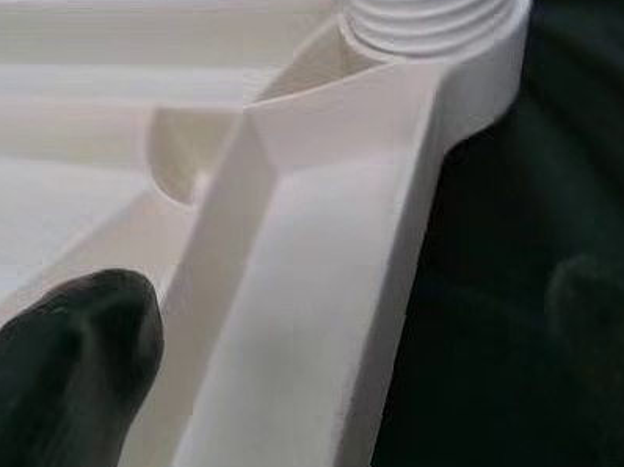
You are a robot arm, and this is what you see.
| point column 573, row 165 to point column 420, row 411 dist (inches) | 3.3 |
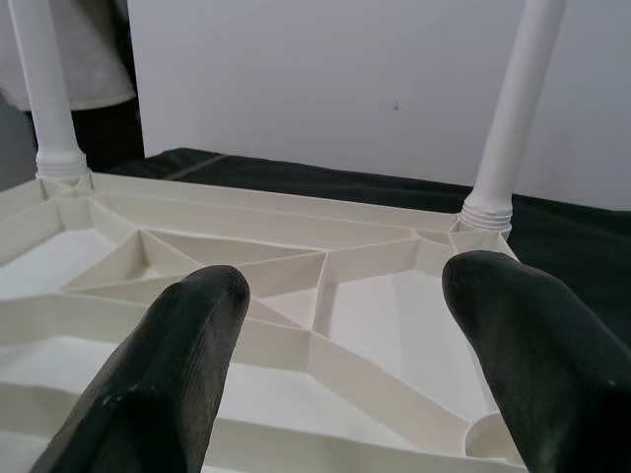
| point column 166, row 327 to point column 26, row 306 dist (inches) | 8.8 |
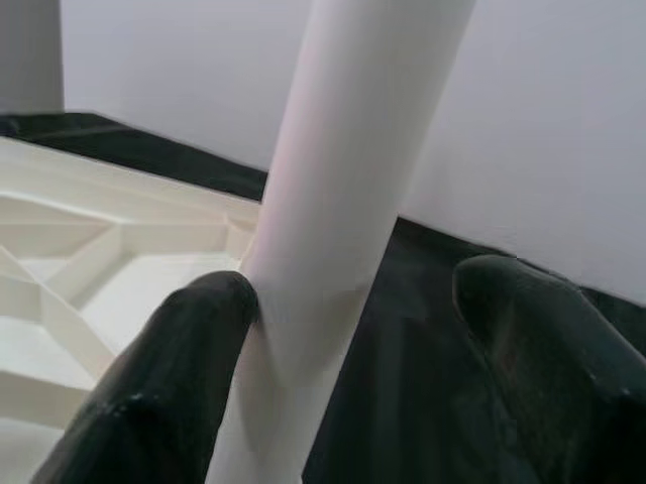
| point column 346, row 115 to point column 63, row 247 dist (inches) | 12.9 |
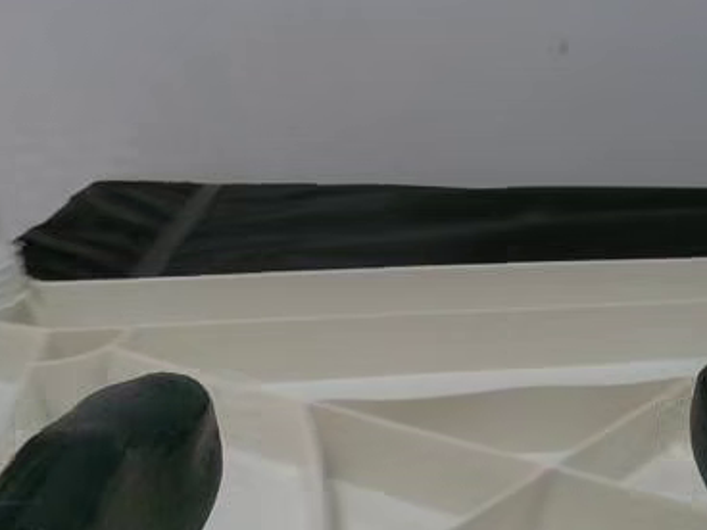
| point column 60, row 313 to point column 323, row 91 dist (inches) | 12.8 |
